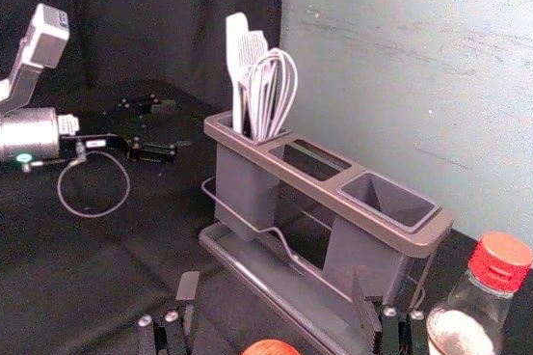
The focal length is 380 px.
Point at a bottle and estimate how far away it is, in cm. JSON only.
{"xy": [465, 324], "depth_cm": 24.9}
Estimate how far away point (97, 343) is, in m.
0.339
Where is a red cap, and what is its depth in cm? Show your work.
Position in the image: (500, 261)
Edges: (488, 286), (513, 237)
Size in the image = sqrt((513 - 488)^2 + (286 - 237)^2) = 55 px
Actual size: about 3.4 cm
Depth = focal length * actual size / size in the image = 380 * 3.4 / 55 = 23.5 cm
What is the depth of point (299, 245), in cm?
46.7
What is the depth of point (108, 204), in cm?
50.6
